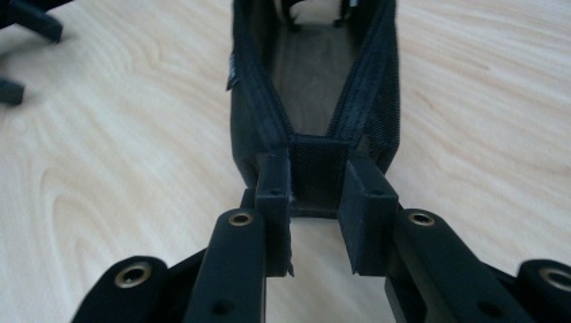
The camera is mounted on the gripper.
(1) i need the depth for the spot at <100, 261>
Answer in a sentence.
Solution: I'd say 6.1 in.
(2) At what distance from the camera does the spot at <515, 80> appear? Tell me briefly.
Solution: Somewhere near 8.2 in.
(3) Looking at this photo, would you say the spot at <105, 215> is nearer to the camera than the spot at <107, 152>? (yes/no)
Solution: yes
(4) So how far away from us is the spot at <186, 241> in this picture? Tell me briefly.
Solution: Maybe 6.2 in.
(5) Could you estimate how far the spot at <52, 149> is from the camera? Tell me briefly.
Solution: Somewhere near 8.2 in.
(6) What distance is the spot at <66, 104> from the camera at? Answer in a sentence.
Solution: It's 9.3 in away.
